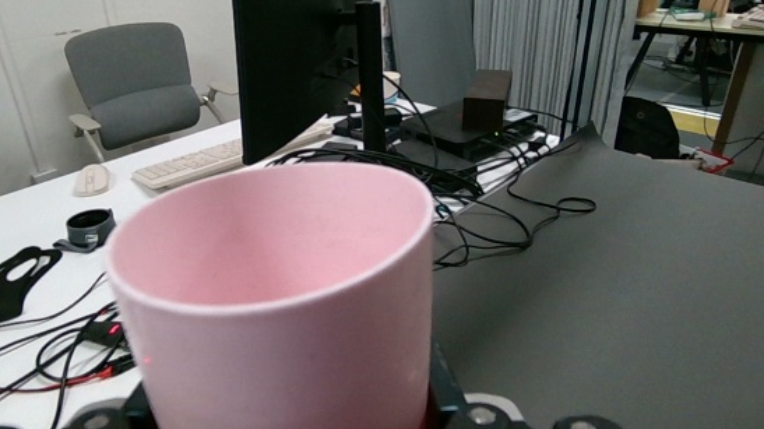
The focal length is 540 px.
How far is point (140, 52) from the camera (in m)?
2.084
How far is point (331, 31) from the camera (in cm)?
91.9
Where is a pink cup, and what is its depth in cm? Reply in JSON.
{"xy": [282, 315], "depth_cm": 8.2}
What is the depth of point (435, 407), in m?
0.122
